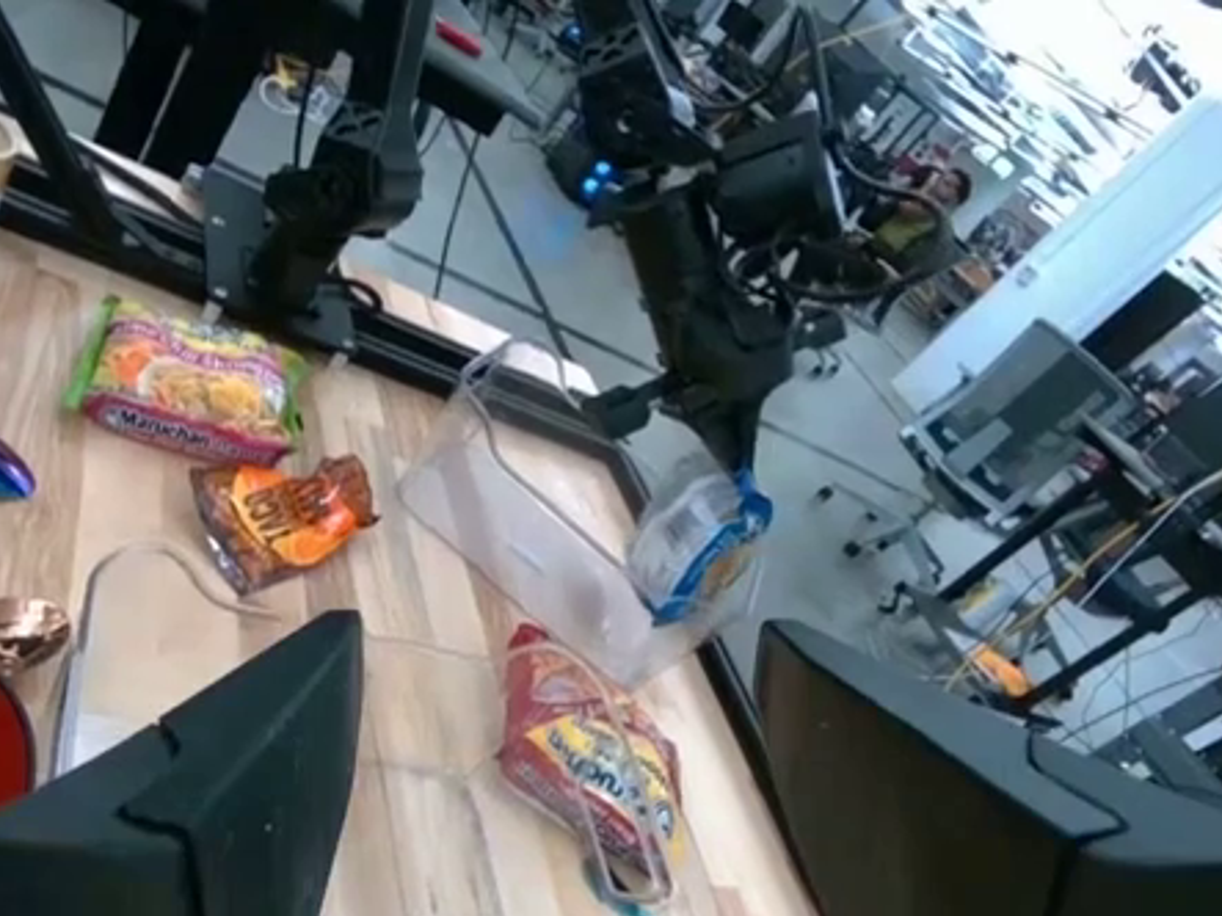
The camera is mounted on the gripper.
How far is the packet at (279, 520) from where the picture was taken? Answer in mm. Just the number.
541
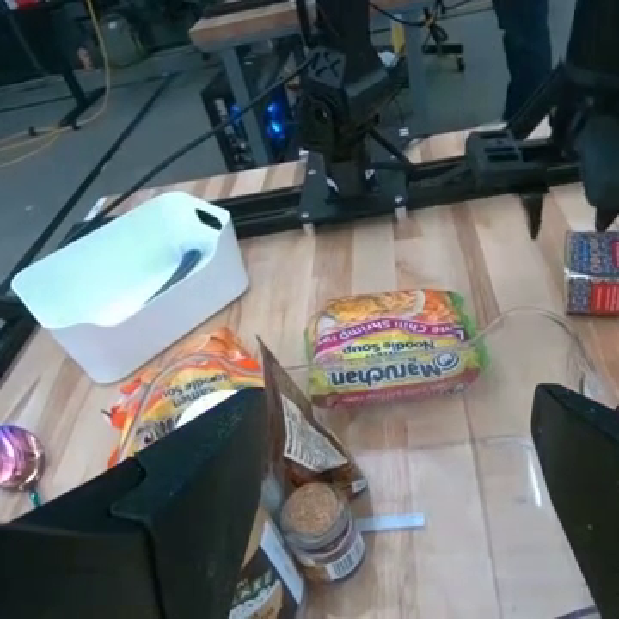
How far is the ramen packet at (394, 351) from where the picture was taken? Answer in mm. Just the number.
416
